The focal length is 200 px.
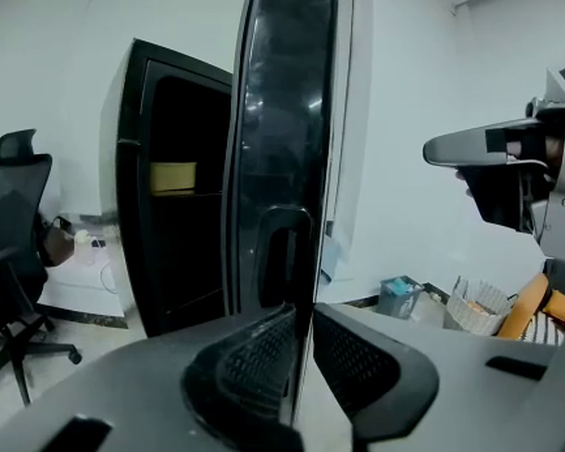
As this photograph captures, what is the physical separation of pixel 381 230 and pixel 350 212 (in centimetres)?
24.8

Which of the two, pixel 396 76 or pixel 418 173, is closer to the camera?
pixel 396 76

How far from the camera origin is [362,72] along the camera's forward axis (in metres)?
0.887

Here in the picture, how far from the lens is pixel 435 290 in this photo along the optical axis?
1393mm

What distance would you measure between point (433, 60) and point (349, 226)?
137.5 centimetres

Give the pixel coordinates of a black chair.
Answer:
[3,248]

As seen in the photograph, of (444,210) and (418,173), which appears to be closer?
(418,173)

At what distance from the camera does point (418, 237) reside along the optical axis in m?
1.260

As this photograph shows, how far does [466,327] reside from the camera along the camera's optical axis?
69.1 cm

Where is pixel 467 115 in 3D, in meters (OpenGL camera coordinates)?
(1.522, 0.882, -1.055)

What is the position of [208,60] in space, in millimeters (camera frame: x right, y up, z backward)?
(-421, 861, -813)

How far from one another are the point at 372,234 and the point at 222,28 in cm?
150.1

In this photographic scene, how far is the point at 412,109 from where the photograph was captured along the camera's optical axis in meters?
0.947

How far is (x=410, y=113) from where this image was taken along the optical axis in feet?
3.124

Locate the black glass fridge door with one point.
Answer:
(282, 131)

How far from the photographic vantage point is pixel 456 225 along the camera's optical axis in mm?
1365

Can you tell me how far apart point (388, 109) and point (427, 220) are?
86.2 centimetres

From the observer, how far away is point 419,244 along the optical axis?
129.0 centimetres
